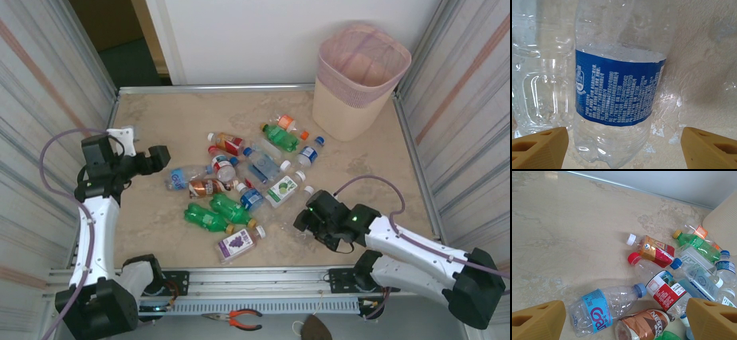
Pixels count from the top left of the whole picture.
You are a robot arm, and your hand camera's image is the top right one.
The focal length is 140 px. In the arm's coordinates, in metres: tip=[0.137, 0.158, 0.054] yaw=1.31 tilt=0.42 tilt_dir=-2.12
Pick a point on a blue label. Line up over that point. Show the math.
Blue label: pixel (619, 88)
Going straight down, the gripper lands at: (624, 133)
Gap right in the image: about 0.001 m
Gap up in the image: about 0.036 m
Image right, in the arm's axes = (cos(yaw), sin(yaw)) = (cos(1.31), sin(1.31)) = (0.258, 0.966)
Image up, in the arm's axes = (-sin(yaw), cos(yaw)) = (-0.966, 0.258)
Move = gap right * image right + gap up * image up = 0.001 * (0.258, 0.966) + 0.036 * (-0.966, 0.258) = (-0.035, 0.010) m
Goal = tip + move = (0.137, 0.158) + (-0.035, 0.010) = (0.102, 0.168) m
Length of the move = sqrt((-0.035)^2 + 0.010^2) = 0.036 m
Lined up before moving (within 0.02 m)? 0.036 >= 0.02, so no
